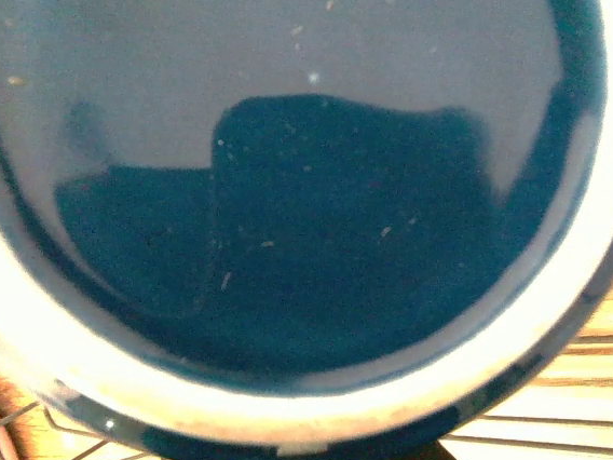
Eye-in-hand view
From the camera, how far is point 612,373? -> 15.5 centimeters
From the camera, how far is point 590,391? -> 15.9 centimeters
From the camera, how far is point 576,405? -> 16.2 centimeters
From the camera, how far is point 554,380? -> 16.5 centimeters
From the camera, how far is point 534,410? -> 17.1 centimeters
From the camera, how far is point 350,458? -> 5.8 centimeters
